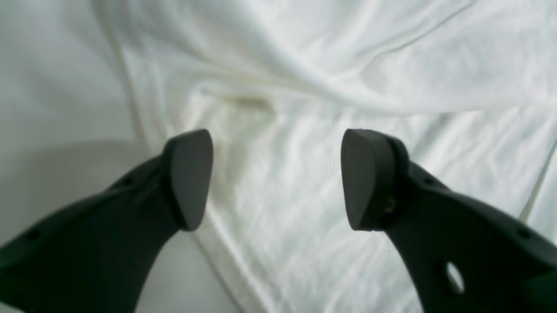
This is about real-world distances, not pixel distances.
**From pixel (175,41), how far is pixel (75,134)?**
~0.079 metres.

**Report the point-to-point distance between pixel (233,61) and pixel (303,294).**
~0.163 metres.

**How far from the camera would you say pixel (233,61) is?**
~0.149 metres.

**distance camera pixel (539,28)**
~0.192 metres.

